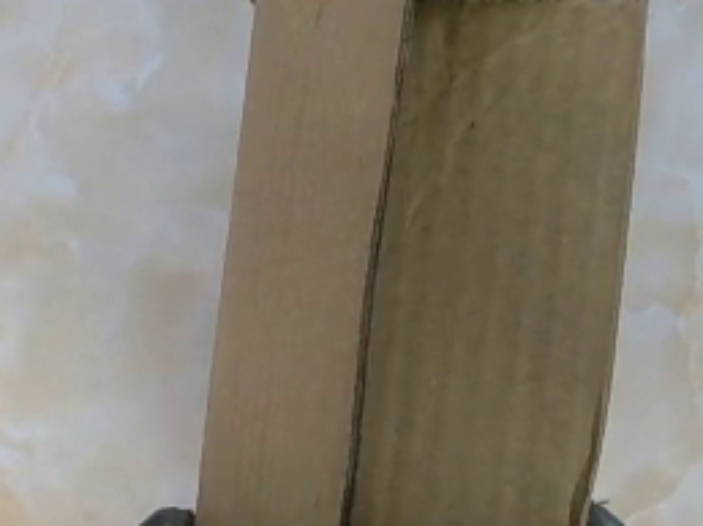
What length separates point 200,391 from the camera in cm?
23.2

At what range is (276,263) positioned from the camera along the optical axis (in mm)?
118

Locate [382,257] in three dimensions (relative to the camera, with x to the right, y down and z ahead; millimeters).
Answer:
(4, 0, 123)

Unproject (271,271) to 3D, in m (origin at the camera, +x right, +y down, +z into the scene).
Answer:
(-0.009, 0.001, 0.119)

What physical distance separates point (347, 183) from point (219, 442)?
42 mm

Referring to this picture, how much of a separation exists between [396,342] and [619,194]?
3.2cm

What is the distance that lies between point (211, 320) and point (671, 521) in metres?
0.11

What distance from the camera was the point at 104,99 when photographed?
249 mm

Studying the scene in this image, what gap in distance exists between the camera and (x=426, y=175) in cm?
12.5

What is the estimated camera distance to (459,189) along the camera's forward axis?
0.409ft

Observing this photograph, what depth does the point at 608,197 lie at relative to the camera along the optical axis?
0.13 m

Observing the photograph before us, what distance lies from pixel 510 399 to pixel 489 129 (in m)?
0.03

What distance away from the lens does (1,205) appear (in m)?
0.25

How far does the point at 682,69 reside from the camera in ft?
0.73

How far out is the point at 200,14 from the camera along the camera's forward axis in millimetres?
247

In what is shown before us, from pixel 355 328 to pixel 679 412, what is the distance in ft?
0.44

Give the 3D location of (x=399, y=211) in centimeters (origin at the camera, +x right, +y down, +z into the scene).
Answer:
(0.6, -0.6, 12.4)

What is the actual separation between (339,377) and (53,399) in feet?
0.52
